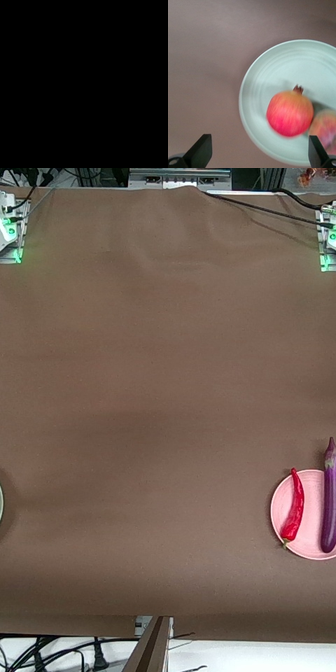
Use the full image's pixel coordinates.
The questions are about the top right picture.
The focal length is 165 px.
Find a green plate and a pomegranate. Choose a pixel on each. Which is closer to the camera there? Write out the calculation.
Green plate: at (263, 74), depth ≈ 30.9 cm
Pomegranate: at (290, 113), depth ≈ 25.5 cm
Comparison: 25.5 < 30.9
Closer to the camera: pomegranate
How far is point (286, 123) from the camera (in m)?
0.256
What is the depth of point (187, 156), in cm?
11.4
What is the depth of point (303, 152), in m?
0.309
